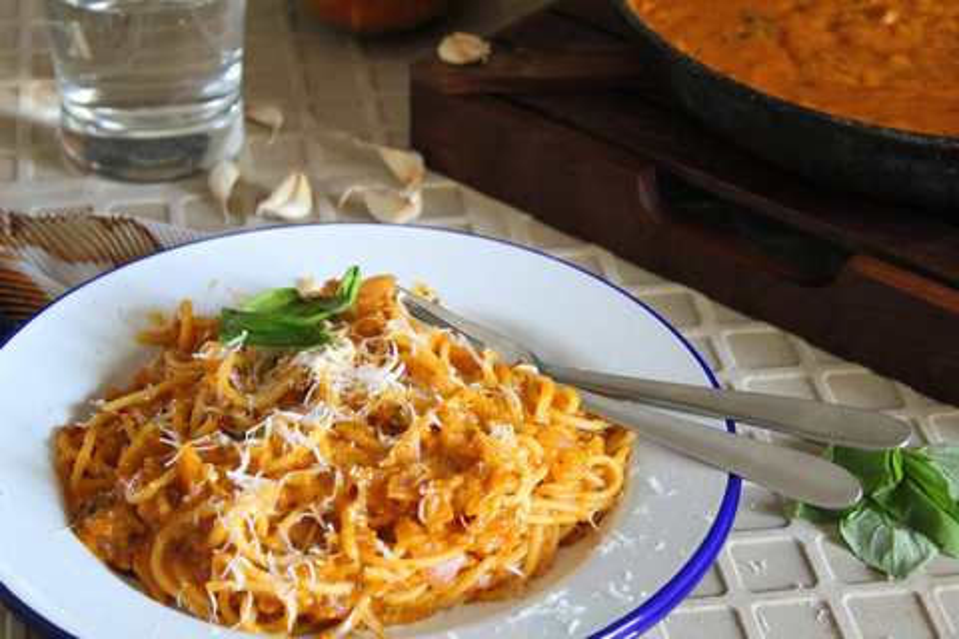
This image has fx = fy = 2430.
camera proximity the silver cutlery at (694, 396) vs the garlic clove at (224, 184)	the silver cutlery
the garlic skin at (386, 202) vs the fork at (692, 434) closest	the fork
width across the fork at (692, 434)	2.1 cm
